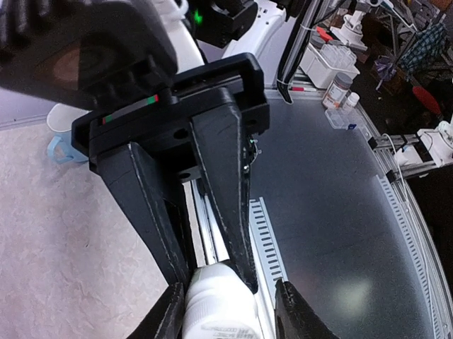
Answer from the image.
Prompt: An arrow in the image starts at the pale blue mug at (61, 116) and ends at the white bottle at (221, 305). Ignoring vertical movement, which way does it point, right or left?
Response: right

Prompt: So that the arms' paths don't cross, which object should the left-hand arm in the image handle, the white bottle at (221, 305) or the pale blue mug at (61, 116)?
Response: the pale blue mug

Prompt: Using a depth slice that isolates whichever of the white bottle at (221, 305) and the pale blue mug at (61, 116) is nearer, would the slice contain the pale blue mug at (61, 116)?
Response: no

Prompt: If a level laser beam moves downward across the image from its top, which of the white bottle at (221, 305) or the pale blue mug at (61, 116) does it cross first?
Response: the pale blue mug

